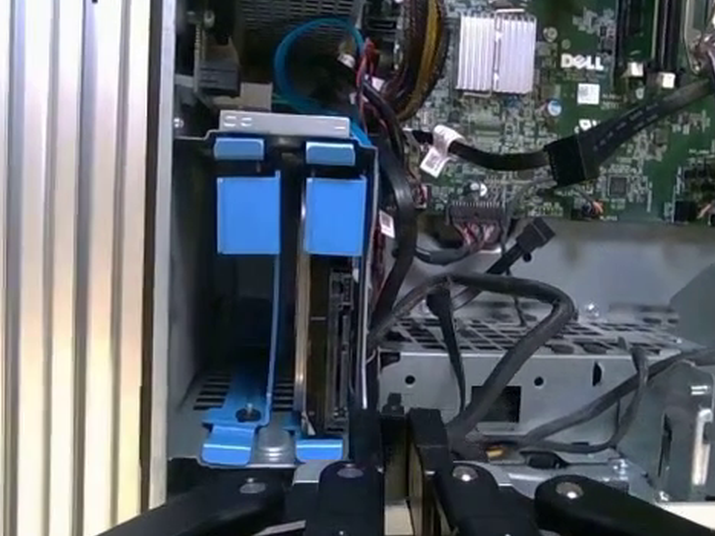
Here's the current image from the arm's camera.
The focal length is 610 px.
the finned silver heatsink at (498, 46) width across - 1.7 in
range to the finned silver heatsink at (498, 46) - 13.3 in
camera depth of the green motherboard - 13.8 in
